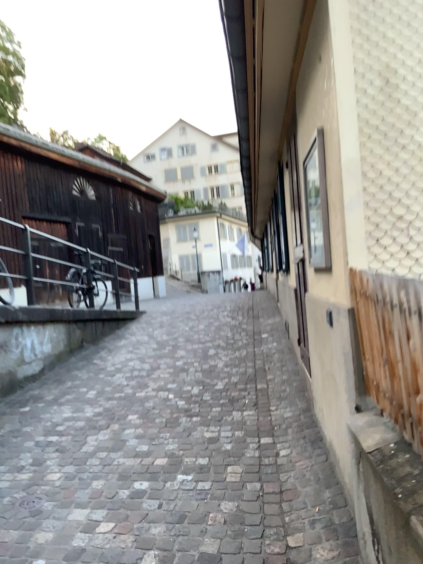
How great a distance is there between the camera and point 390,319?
1.54m

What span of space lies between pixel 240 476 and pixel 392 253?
5.27ft

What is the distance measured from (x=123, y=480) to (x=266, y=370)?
242 centimetres

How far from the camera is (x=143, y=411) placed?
3.99 meters

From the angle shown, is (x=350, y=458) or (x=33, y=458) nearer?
(x=350, y=458)

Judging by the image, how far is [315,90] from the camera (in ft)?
8.30

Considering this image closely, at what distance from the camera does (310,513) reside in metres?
2.33

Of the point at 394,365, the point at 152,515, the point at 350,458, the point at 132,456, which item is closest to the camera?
the point at 394,365

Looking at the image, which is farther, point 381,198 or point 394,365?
point 381,198

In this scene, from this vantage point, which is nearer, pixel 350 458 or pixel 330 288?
pixel 350 458

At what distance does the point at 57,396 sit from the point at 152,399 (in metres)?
1.01

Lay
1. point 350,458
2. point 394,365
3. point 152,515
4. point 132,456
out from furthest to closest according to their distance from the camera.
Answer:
point 132,456 > point 152,515 > point 350,458 > point 394,365

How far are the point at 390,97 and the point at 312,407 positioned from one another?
2.30m

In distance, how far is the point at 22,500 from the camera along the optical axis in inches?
106

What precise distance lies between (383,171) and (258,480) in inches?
71.6

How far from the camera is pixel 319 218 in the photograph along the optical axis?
2.66m

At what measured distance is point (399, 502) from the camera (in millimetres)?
1302

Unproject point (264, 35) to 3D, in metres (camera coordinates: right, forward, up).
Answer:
(0.32, 2.84, 1.45)

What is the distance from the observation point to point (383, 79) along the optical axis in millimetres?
1973

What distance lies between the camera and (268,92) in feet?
13.0

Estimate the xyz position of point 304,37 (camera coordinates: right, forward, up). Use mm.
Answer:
(556, 2807, 1417)

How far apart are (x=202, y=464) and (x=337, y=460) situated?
93 centimetres

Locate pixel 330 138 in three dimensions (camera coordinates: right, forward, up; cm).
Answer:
(57, 224, 65)
